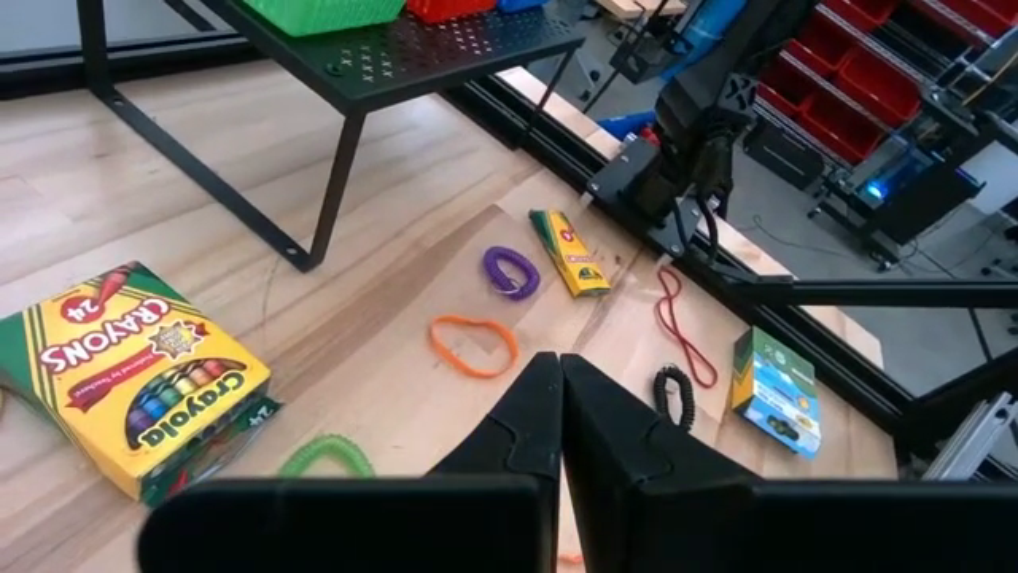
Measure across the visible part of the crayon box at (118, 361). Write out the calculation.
Real size ≈ 11.0 cm
Opposite edges: (47, 299), (228, 457)
Size in pixels = √((228 - 47)² + (457 - 299)²) = 240 px
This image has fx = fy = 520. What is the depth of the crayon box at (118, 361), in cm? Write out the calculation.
Depth = focal length · real size / size in pixels = 520 · 11.0 / 240 = 23.8 cm
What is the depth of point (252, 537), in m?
0.035
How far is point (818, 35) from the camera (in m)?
3.305
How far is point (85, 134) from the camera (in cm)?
33.7
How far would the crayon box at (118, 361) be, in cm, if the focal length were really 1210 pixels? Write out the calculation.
Depth = focal length · real size / size in pixels = 1210 · 11.0 / 240 = 55.5 cm
